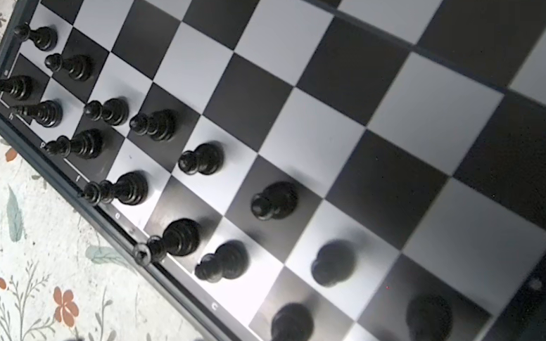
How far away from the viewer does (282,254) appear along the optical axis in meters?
0.19

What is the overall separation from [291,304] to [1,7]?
22.6 cm

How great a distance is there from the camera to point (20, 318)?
25.2cm

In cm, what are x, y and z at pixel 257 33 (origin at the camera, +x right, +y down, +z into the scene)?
(-0.7, -5.0, 18.5)

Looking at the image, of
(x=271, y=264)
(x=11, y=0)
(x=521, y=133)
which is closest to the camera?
(x=521, y=133)

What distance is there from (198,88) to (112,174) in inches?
2.19

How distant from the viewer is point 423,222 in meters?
0.17

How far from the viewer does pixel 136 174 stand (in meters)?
0.20

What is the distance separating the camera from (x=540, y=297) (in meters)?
0.17

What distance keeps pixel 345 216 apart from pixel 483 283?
0.133 feet

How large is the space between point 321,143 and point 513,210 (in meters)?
0.06

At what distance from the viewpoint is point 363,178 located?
0.582 feet

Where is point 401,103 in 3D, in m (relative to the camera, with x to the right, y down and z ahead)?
(0.039, -0.022, 0.173)

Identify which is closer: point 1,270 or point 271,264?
point 271,264

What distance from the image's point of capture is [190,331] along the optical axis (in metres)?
0.22

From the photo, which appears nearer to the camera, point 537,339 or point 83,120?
point 537,339

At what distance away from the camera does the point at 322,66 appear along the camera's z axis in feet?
0.59

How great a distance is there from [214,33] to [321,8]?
0.139 ft

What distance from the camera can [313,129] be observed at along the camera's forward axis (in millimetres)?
181

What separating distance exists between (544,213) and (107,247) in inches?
6.81

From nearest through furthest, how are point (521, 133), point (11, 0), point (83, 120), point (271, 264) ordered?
1. point (521, 133)
2. point (271, 264)
3. point (83, 120)
4. point (11, 0)

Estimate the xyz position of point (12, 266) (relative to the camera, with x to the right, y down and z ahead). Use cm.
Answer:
(-14.9, 5.3, 25.4)
